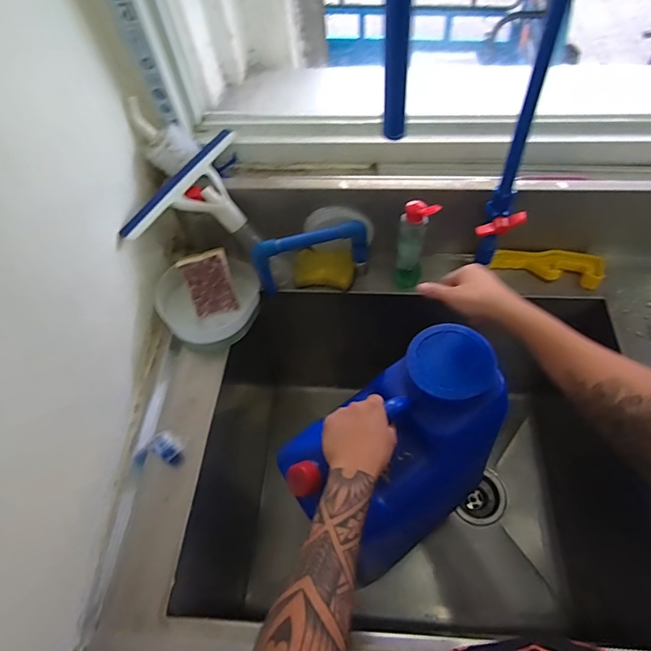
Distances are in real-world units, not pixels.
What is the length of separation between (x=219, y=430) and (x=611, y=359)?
0.710 metres

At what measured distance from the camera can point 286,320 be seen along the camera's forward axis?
995 mm

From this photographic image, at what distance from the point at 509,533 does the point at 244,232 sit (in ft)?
2.402

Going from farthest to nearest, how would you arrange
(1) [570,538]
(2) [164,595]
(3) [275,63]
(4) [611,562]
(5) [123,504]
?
(3) [275,63]
(1) [570,538]
(4) [611,562]
(5) [123,504]
(2) [164,595]

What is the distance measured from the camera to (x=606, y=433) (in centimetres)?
41.1

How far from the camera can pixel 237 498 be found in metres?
0.884

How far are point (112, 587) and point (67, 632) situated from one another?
5.6cm

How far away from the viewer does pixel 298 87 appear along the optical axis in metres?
0.876

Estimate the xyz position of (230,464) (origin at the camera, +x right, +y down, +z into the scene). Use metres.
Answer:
(-0.185, 0.273, 0.893)

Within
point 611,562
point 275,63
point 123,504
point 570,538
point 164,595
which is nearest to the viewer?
point 164,595

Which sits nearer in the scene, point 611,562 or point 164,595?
point 164,595

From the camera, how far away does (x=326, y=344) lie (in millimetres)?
1026

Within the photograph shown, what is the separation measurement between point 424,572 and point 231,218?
71.8cm

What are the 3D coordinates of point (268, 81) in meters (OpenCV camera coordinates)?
(-0.115, -0.502, 0.889)

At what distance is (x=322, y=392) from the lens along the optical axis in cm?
104.0

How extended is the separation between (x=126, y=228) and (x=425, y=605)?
0.802 m

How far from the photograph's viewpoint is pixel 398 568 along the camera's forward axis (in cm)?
84.9

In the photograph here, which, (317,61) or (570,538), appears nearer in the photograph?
(570,538)

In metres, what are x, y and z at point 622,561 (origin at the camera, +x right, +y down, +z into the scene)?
(0.421, 0.333, 0.620)

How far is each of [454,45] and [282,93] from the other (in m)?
1.536

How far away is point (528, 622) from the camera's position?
0.790 m

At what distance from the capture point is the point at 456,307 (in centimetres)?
53.5
